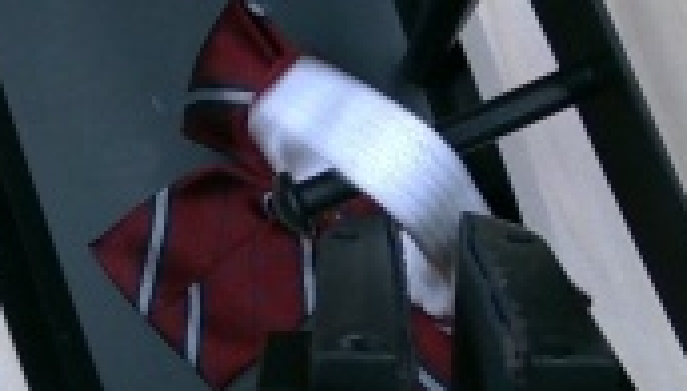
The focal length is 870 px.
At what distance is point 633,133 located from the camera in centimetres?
10.2

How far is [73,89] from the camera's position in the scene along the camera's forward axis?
28.6cm

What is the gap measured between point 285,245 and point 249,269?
0.014 m

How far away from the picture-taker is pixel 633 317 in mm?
290

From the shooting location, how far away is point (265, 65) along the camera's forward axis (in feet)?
0.790

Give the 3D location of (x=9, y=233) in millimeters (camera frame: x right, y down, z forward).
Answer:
(-110, 13, 285)

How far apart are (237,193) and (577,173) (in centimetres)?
11.3

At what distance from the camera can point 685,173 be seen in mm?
294

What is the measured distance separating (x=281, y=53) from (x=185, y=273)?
0.264ft

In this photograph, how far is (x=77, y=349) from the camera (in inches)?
11.12

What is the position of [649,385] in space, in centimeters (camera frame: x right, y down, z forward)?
(10.2, 6.4, 28.9)

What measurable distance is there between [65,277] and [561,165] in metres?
0.168

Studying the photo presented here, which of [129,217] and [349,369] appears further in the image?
[129,217]

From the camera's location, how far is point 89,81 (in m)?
0.287

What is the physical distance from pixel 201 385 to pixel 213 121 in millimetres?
88

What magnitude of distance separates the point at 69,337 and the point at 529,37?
0.182 meters

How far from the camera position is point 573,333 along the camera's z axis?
0.076m

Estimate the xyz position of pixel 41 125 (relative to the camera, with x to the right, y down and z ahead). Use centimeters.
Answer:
(-9.9, -2.3, 28.5)

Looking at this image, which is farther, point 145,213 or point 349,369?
point 145,213

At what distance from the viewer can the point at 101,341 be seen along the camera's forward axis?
282 millimetres
